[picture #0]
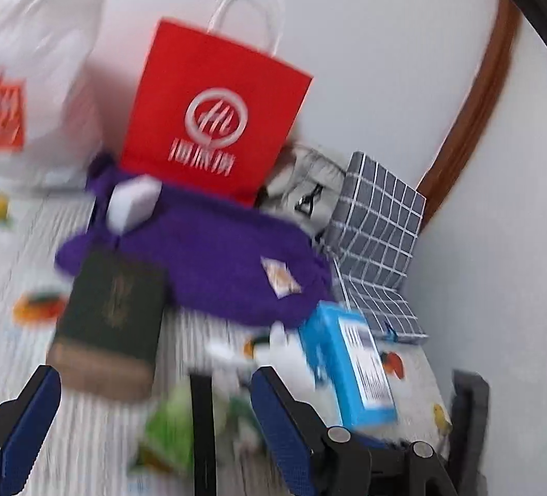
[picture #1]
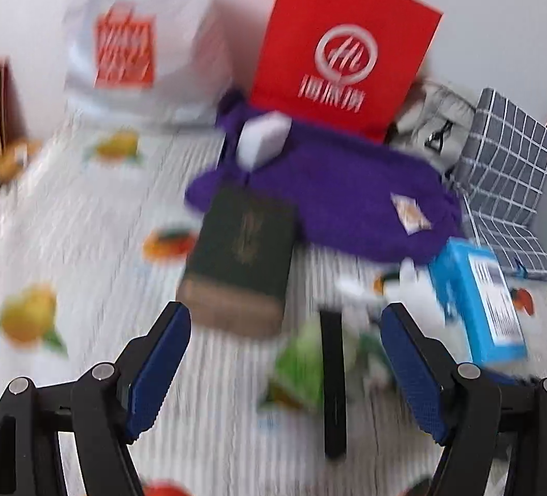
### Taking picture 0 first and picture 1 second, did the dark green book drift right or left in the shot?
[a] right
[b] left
[a] right

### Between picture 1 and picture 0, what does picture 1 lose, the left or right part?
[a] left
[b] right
[b] right

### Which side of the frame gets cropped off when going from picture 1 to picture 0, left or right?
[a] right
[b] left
[b] left

